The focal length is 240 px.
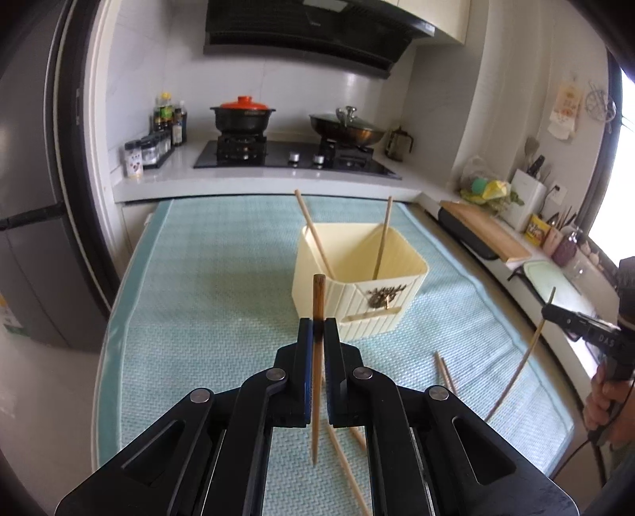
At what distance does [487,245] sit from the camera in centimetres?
55.9

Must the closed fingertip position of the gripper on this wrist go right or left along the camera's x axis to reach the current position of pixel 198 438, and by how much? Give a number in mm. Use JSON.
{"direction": "left", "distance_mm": 29}

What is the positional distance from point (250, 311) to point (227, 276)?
9.0 cm

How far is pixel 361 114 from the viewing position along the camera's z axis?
1.110 m

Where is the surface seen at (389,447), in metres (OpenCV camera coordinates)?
(0.017, 0.043, 0.043)

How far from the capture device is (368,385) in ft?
0.224

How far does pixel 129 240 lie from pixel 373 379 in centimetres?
83.4

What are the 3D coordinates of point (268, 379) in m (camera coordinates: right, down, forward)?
(-0.015, 0.038, 0.072)

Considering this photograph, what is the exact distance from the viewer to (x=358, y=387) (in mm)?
70

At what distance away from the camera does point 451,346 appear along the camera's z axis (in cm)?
36.2

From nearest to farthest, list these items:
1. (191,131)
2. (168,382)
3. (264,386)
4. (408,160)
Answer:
1. (264,386)
2. (168,382)
3. (191,131)
4. (408,160)

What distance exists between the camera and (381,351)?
34.2 cm

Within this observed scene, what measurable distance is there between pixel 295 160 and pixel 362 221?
0.316m

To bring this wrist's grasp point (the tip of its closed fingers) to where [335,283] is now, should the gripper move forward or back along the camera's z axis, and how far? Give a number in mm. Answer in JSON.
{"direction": "forward", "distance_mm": 132}

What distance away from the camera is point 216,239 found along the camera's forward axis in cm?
48.6

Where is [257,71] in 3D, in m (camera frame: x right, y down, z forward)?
(-0.265, -0.870, 0.845)

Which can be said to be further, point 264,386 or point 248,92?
point 248,92

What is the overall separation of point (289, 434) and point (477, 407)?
0.284m

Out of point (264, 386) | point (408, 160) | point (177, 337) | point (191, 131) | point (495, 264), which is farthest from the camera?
point (408, 160)

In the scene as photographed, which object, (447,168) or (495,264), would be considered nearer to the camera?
(495,264)

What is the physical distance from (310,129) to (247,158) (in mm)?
519

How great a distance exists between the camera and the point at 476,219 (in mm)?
661

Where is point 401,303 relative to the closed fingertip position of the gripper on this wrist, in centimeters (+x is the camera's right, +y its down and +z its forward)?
(11.9, 2.1, 19.2)

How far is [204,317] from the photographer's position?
13.03 inches

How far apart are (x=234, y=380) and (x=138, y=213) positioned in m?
0.601

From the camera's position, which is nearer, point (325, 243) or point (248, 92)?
point (325, 243)

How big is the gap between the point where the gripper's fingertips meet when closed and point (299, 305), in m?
0.232
